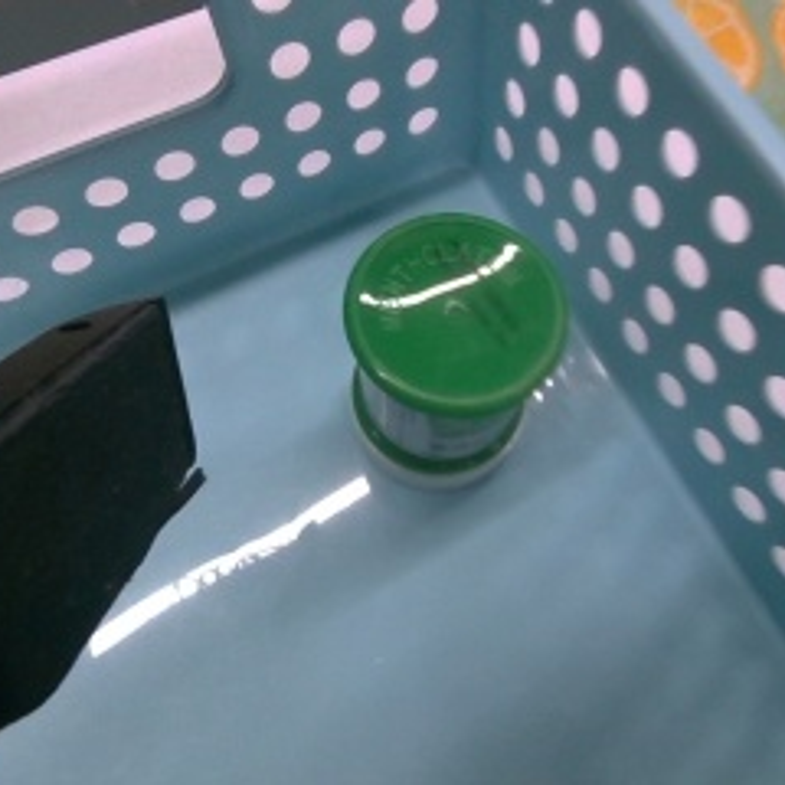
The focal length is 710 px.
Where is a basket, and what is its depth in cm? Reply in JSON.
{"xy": [711, 296], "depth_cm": 13.4}
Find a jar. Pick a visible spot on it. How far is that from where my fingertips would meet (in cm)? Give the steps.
Where the fingertips would meet: pixel (518, 361), depth ≈ 10.8 cm
Jar: pixel (449, 351), depth ≈ 12.2 cm
Ahead = object depth - fingertip depth = 12.2 - 10.8 = 1.4 cm
Right of the fingertips ≈ -1.1 cm
Down from the fingertips ≈ -0.2 cm
Total distance = √(ahead² + right² + down²) = √(1.4² + (-1.1)² + (-0.2)²) = 1.8 cm
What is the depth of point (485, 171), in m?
0.195
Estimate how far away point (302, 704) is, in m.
0.151
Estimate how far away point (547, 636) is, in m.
0.160
